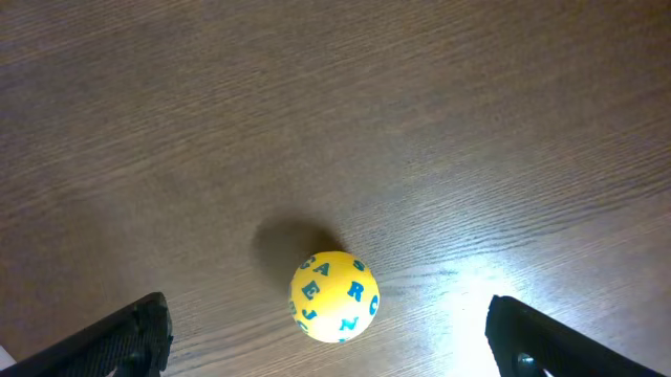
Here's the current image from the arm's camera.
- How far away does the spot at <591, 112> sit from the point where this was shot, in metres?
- 0.29 metres.
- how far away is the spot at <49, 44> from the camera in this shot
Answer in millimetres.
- 241 millimetres.
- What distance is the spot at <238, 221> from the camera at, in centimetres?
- 27 centimetres.
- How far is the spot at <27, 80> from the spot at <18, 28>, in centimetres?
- 3 centimetres.
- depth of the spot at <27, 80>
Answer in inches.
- 10 inches.
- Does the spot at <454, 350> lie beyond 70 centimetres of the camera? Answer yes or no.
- No.
